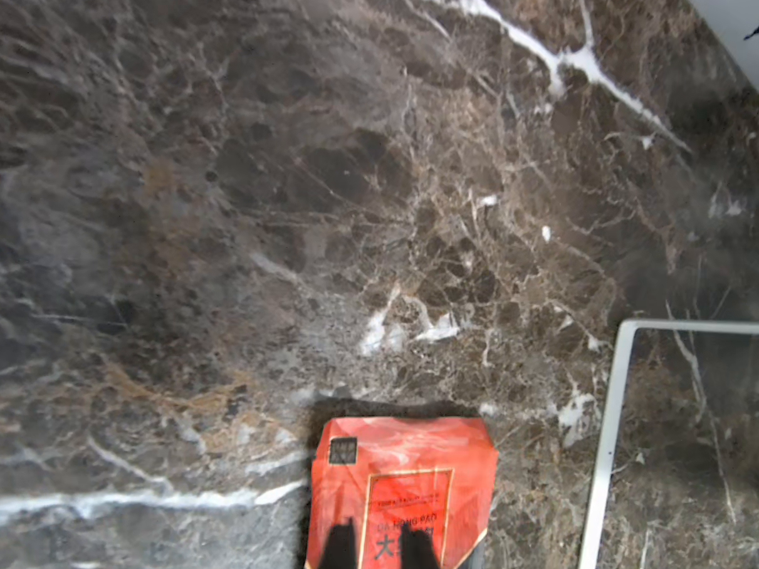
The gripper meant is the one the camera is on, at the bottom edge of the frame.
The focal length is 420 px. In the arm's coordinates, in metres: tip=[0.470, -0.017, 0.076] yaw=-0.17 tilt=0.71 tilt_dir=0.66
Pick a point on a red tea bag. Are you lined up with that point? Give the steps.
Red tea bag: pixel (407, 459)
Spot straight below the gripper: (398, 548)
Offset right in the image ≈ 0.033 m
Offset up in the image ≈ 0.002 m
Image right, in the arm's axes = (cos(yaw), sin(yaw)) = (cos(-0.17), sin(-0.17)) = (0.986, -0.169)
Image up, in the arm's axes = (-sin(yaw), cos(yaw)) = (0.169, 0.986)
Move = offset right · image right + offset up · image up = 0.033 · (0.986, -0.169) + 0.002 · (0.169, 0.986) = (0.033, -0.004) m
Goal = tip + move = (0.470, -0.017) + (0.033, -0.004) = (0.503, -0.021) m
Length of the move = √(0.033² + (-0.004)²) = 0.033 m
Lined up (within 0.02 m)? 0.033 ≥ 0.02, so no
